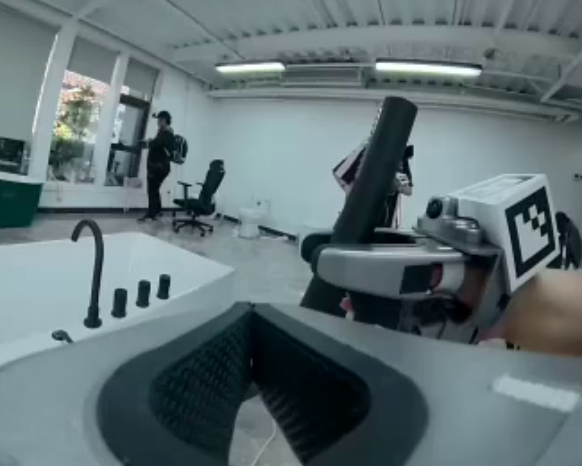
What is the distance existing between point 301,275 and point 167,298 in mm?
2364

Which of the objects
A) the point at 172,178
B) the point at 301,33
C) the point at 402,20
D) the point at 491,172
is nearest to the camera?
the point at 402,20

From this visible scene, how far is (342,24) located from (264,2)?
0.915m

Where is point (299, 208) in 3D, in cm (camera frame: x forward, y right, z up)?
(455.1, 15.6, 40.1)

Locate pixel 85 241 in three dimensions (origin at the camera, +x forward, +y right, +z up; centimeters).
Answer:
(117.2, -105.7, -8.7)

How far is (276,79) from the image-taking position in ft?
13.507

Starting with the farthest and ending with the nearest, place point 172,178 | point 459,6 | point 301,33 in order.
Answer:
point 172,178
point 301,33
point 459,6

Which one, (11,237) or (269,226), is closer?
(11,237)

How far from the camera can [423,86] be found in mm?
3683

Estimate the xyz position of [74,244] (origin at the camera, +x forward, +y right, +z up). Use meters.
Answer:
(1.110, -1.074, -0.108)

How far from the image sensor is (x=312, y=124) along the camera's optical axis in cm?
425.9

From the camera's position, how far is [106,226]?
9.995 feet

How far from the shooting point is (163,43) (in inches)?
127.17

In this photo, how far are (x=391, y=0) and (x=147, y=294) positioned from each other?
2.936 meters

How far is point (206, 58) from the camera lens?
10.945 ft

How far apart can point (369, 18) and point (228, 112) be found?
3.253 metres

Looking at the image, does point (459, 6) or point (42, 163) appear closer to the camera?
point (459, 6)

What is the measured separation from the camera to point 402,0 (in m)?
1.874

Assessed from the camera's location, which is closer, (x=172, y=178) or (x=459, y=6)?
(x=459, y=6)

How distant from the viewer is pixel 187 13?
2317 millimetres

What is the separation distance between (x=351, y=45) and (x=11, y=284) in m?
3.529

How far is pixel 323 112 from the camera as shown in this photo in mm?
4160

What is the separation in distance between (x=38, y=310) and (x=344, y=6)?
3.358 metres
